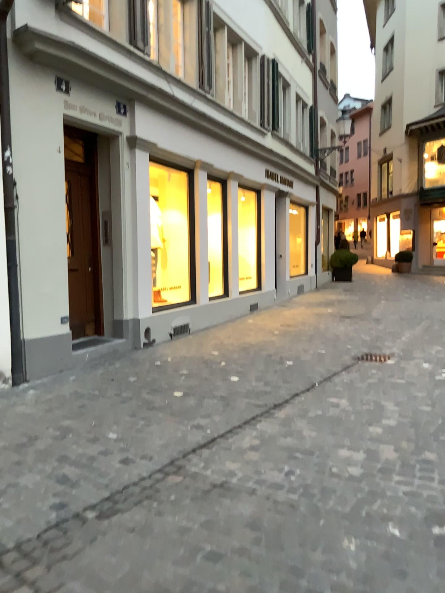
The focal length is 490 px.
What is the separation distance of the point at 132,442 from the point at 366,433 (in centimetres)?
164

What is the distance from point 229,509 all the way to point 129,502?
54 cm

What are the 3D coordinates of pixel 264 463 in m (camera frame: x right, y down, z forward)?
(0.26, 1.07, 3.02)

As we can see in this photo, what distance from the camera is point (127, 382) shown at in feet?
15.9

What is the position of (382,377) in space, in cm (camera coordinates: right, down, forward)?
(161, 87, 488)

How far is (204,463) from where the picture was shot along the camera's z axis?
3.06 m

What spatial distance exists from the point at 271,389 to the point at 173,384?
0.95m

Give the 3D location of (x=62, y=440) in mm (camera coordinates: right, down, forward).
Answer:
(-1116, 1054, 3434)

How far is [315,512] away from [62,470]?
154cm

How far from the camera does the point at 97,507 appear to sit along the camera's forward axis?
256 cm

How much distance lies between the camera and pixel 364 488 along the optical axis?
8.69ft

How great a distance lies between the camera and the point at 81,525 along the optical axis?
7.85 ft

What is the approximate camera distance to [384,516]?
237 centimetres

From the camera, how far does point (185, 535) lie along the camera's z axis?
228cm

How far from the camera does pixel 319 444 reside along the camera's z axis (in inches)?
129

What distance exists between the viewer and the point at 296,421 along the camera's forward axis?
147 inches
